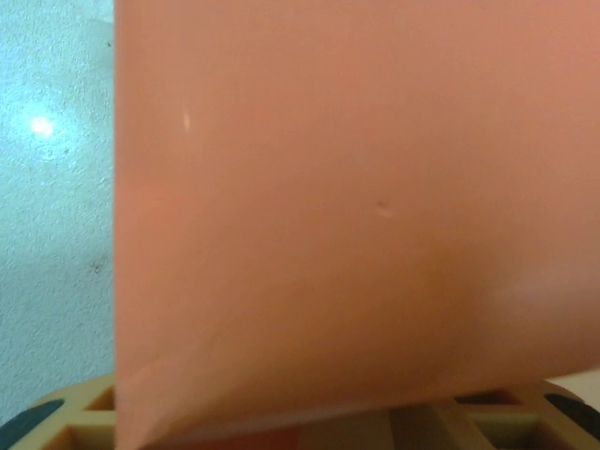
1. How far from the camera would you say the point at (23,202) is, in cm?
11.6 centimeters.
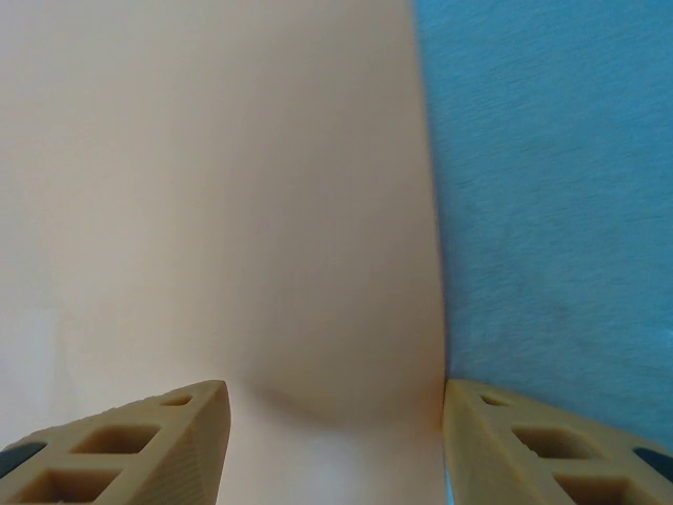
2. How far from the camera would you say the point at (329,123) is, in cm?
8.5 centimeters.
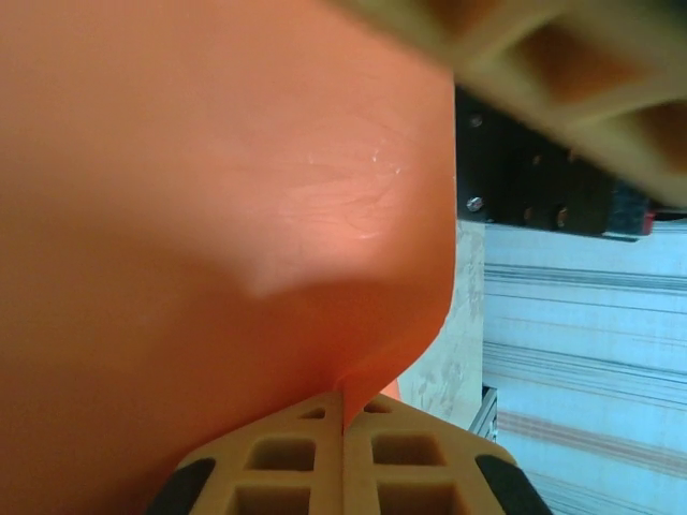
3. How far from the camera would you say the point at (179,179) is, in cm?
6.9 centimeters.
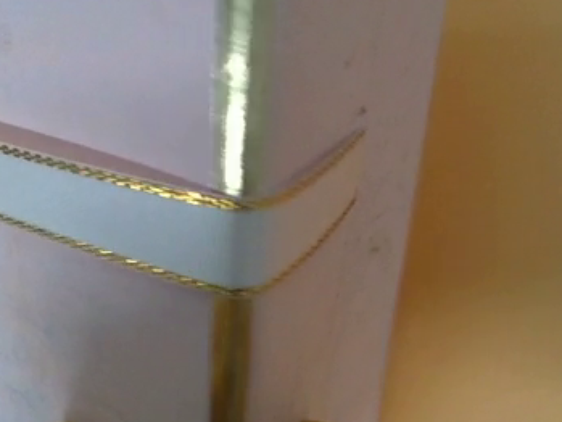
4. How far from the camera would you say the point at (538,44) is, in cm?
14.5 centimeters.
